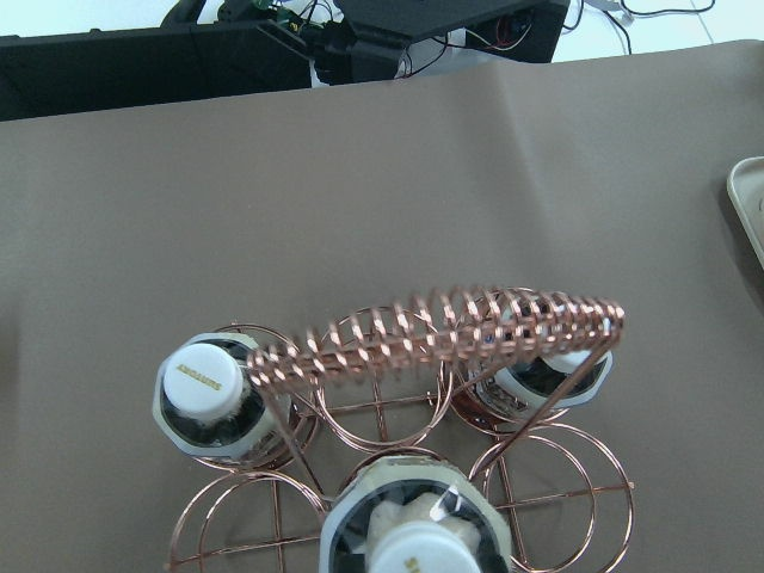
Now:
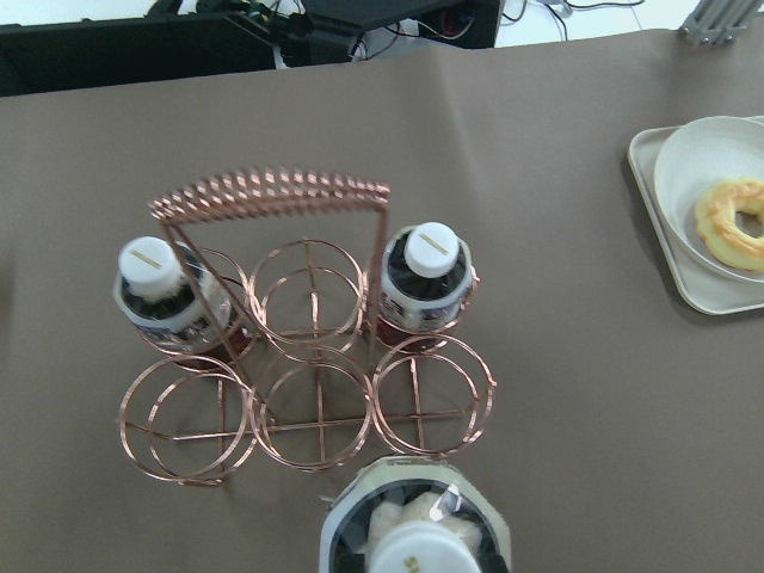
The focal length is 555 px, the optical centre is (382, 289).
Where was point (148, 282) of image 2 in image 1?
[206, 410]
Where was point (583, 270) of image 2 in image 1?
[683, 326]
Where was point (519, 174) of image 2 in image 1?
[602, 211]
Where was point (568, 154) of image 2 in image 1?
[656, 187]
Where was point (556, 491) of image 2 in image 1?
out of view
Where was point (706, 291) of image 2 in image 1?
out of view
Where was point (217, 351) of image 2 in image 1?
[279, 457]
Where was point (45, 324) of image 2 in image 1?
[55, 398]
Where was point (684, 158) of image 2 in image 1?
out of view
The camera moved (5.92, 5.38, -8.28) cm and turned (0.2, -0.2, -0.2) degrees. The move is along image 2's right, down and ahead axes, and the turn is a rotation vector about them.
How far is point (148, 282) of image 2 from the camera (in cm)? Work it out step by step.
In image 1: (206, 410)
Lens distortion: small
With the camera's turn undone = (206, 410) rotated by (-0.2, 0.2, 0.2) degrees = (208, 411)
Parallax in y = 411 - 282 = 129 px
Pixels from centre = 411 - 289 = 122 px
Depth = (focal length · move down - pixels from centre · move ahead) / parallax = (555 · 5.38 - 122 · (-8.28)) / 129 = (2985.9 - (-1010.16)) / 129 = 3996.06 / 129 = 31.0 cm
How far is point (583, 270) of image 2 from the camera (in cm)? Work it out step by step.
In image 1: (683, 326)
Lens distortion: small
With the camera's turn undone = (683, 326) rotated by (-0.2, 0.2, 0.2) degrees = (685, 329)
Parallax in x = 685 - 583 = 102 px
Pixels from centre = 685 - 382 = 303 px
Depth = (focal length · move right - pixels from centre · move ahead) / parallax = (555 · 5.92 - 303 · (-8.28)) / 102 = (3285.6 - (-2508.84)) / 102 = 5794.44 / 102 = 56.8 cm
